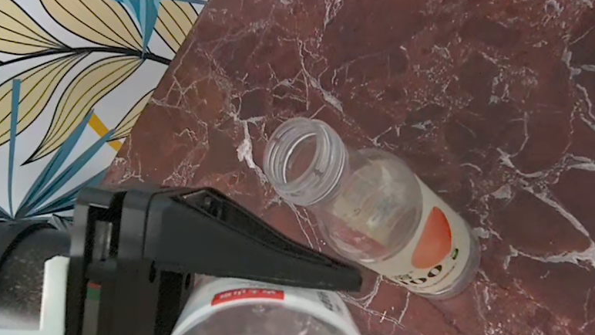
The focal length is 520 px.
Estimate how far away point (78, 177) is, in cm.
79.5
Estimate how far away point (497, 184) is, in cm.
39.4
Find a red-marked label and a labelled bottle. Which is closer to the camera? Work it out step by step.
Red-marked label: pixel (243, 292), depth: about 15.9 cm
Labelled bottle: pixel (388, 224), depth: about 29.3 cm
Comparison: 15.9 < 29.3
Closer to the camera: red-marked label
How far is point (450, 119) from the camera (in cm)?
43.4
